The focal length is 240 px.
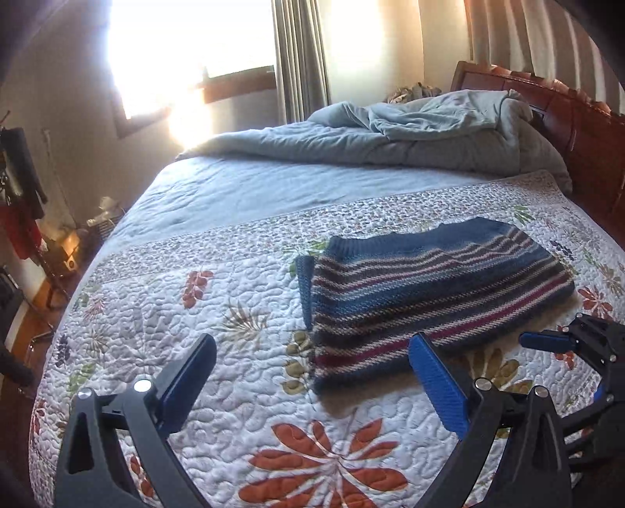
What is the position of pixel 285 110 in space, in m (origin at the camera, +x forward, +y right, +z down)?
(1.431, -0.192, -1.099)

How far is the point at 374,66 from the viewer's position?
1348 millimetres

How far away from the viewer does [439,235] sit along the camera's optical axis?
42.8 centimetres

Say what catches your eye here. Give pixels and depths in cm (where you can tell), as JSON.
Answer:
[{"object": "rumpled grey duvet", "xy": [390, 132], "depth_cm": 73.9}, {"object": "blue knitted sweater", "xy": [429, 285], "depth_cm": 30.0}, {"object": "red-brown headboard", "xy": [566, 102]}, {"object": "floral quilt", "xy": [195, 312], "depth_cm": 35.3}]

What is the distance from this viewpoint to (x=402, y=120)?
77.0 cm

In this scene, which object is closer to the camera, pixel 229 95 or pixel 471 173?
pixel 471 173

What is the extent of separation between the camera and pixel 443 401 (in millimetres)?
72

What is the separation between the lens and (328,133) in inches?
35.22

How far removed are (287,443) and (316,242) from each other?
0.373 m

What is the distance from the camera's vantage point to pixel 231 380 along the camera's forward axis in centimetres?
26.1

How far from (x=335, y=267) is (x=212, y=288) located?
0.709 feet

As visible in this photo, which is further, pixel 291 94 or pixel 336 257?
pixel 291 94

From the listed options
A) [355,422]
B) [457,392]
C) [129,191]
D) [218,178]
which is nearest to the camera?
[457,392]

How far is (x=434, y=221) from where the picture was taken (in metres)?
0.498

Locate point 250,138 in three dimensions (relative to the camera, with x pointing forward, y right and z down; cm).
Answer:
(96.9, -28.6, -58.7)

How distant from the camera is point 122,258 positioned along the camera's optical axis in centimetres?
50.5

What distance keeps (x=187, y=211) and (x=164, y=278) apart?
0.341 meters

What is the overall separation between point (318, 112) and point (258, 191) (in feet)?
2.356
